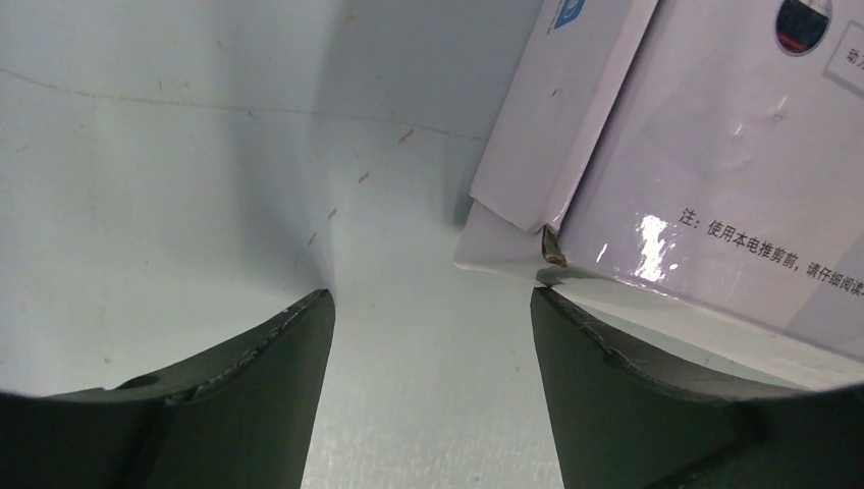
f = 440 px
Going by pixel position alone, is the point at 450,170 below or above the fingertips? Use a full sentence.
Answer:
In the photo, the point at 450,170 is above the fingertips.
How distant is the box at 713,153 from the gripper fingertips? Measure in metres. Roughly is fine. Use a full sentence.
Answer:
From the end effector fingertips to the box at 713,153 it is 0.09 metres.
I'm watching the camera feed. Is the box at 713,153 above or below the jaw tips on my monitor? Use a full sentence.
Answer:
The box at 713,153 appears above the jaw tips in the 2D image.
